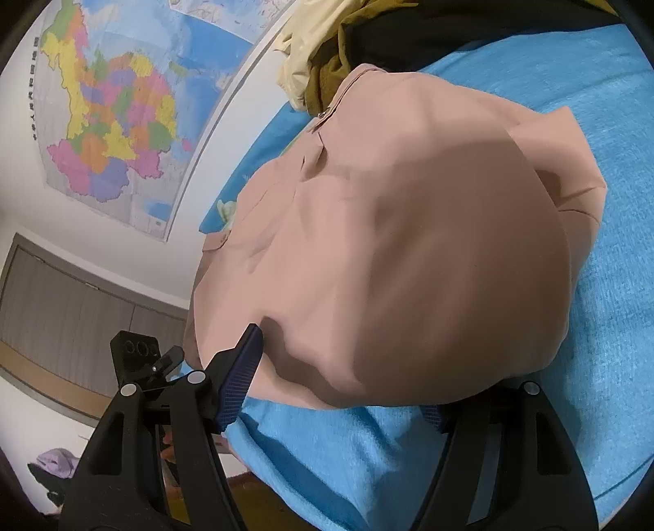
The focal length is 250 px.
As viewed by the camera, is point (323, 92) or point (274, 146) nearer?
point (323, 92)

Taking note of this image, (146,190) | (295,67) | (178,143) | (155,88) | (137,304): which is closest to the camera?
(295,67)

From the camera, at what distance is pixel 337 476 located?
10.7cm

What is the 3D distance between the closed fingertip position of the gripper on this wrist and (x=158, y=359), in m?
0.265

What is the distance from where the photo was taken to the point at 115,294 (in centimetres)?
101.5

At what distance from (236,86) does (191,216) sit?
1.391 feet

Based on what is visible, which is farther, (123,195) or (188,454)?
(123,195)

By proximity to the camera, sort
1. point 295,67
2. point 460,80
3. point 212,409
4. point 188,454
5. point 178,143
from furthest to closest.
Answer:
1. point 178,143
2. point 295,67
3. point 460,80
4. point 212,409
5. point 188,454

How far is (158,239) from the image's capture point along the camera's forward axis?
742mm

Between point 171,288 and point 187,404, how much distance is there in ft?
4.548

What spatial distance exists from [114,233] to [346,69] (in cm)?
99.8

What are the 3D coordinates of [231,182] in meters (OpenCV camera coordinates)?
(-0.211, -0.181, 0.500)

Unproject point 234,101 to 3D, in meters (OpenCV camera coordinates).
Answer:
(-0.154, -0.270, 0.326)

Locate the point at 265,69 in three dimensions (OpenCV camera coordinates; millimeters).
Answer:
(-93, -290, 279)

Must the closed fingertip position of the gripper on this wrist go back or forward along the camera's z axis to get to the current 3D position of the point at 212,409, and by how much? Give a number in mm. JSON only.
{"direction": "back", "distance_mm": 66}

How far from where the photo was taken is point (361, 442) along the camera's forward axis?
4.19 inches

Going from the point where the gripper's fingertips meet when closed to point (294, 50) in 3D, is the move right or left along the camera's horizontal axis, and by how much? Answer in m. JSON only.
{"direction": "left", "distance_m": 0.040}

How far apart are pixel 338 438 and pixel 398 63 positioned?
0.291 meters

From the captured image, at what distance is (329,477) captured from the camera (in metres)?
0.110

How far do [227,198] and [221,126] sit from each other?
0.648 ft

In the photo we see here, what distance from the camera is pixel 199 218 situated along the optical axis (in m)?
0.629

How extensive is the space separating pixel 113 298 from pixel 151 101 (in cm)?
122.2

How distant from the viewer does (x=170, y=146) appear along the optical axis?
15.84 inches

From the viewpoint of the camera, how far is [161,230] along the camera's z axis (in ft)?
2.269

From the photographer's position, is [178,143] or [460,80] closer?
[460,80]

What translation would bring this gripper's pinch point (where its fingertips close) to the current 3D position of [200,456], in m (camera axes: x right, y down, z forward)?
(-0.033, 0.010, -0.087)

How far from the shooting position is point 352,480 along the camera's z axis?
98 millimetres
